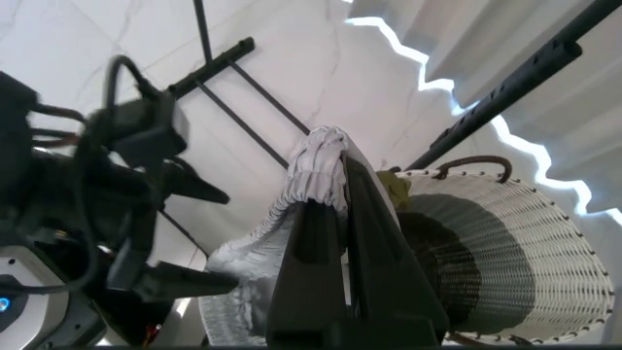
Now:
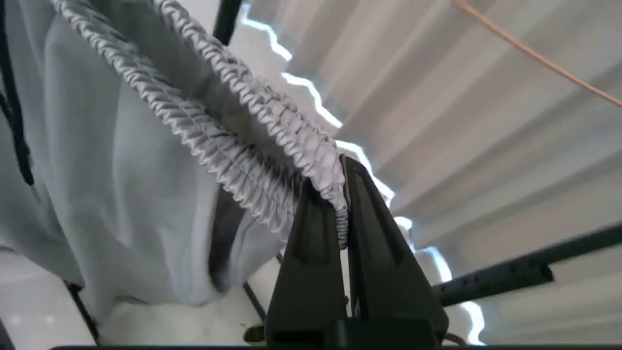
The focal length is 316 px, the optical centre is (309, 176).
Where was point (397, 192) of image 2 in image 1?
[431, 52]
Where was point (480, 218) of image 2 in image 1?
[527, 48]
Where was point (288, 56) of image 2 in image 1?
out of view
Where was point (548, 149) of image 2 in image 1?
out of view
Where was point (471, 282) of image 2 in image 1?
[498, 91]
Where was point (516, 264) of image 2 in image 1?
[539, 54]
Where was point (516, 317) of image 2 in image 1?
[585, 143]
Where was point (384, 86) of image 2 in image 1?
out of view
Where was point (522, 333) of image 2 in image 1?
[593, 158]
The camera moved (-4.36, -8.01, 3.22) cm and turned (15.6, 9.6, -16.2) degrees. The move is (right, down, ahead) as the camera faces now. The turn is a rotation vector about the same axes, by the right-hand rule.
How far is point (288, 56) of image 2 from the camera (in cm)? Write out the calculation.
In image 1: out of view, so can't triangulate
Depth ≈ 158.9 cm
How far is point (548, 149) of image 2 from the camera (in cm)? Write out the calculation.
In image 1: out of view, so can't triangulate
Depth ≈ 91.5 cm
